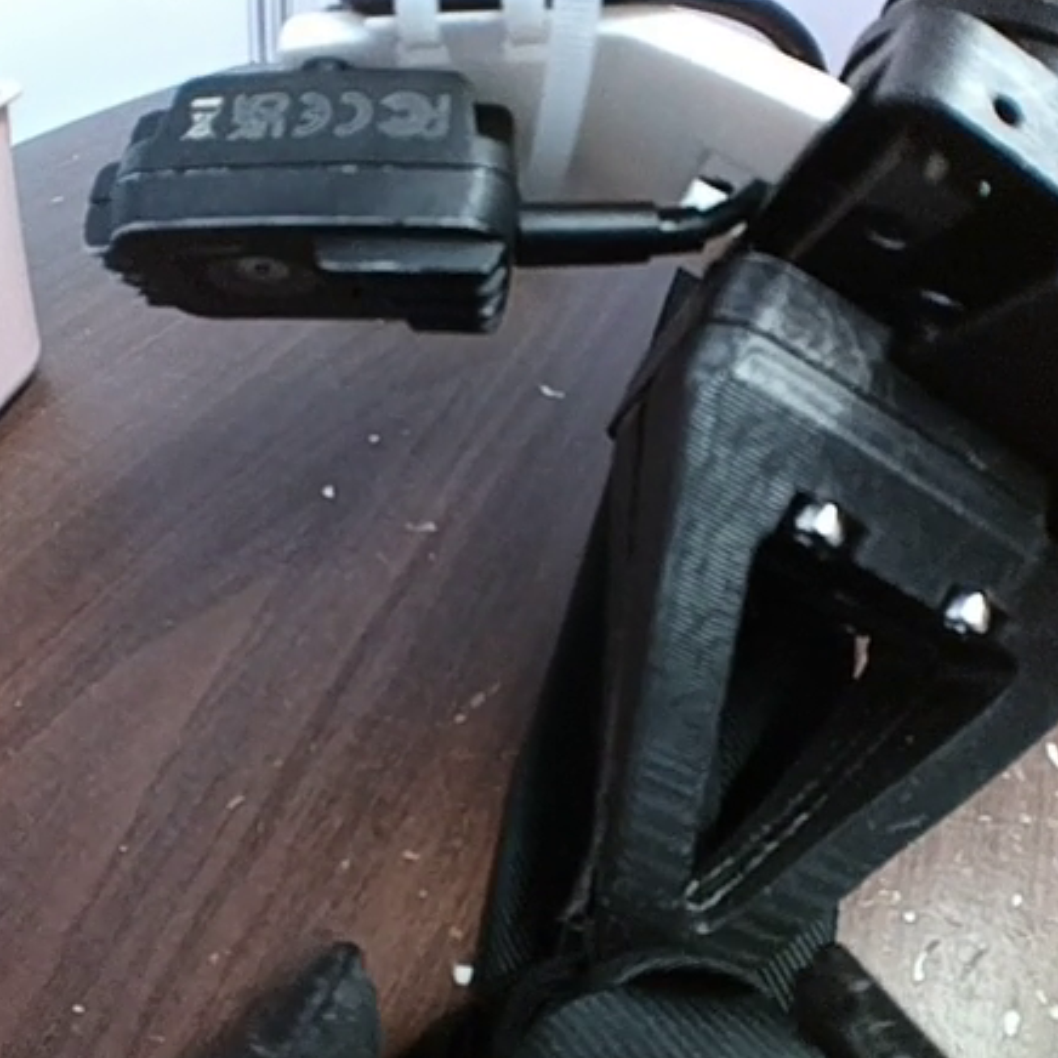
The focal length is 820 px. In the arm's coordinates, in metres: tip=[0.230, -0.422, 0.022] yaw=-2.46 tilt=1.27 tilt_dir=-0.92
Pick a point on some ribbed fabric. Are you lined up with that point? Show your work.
Ribbed fabric: pixel (629, 1051)
Spot straight below the gripper: (577, 1016)
Error right in the image ≈ 0.002 m
Error up in the image ≈ -0.013 m
Image right, in the arm's axes = (cos(yaw), sin(yaw)) = (cos(-2.46), sin(-2.46)) = (-0.777, -0.630)
Image up, in the arm's axes = (-sin(yaw), cos(yaw)) = (0.630, -0.777)
Move = error right × image right + error up × image up = 0.002 × (-0.777, -0.630) + (-0.013) × (0.630, -0.777) = (-0.010, 0.009) m
Goal = tip + move = (0.230, -0.422) + (-0.010, 0.009) = (0.220, -0.413) m
Distance to move = √((-0.010)² + 0.009²) = 0.013 m
Lined up (within 0.02 m)? 0.013 < 0.02, so yes
